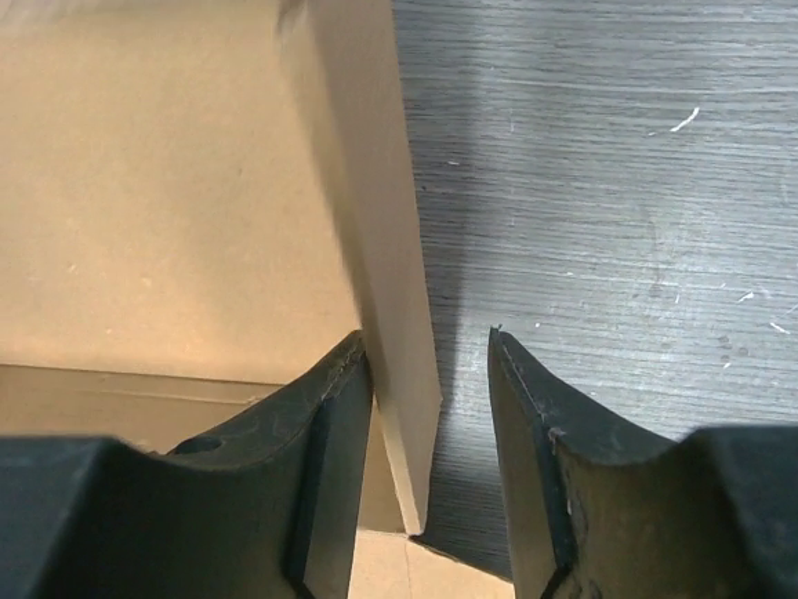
(1) Could you estimate how far the cardboard near (210, 211) is from the fingertips of the gripper?
A. 7.0 cm
B. 14.7 cm
C. 10.2 cm
D. 21.3 cm
Solution: C
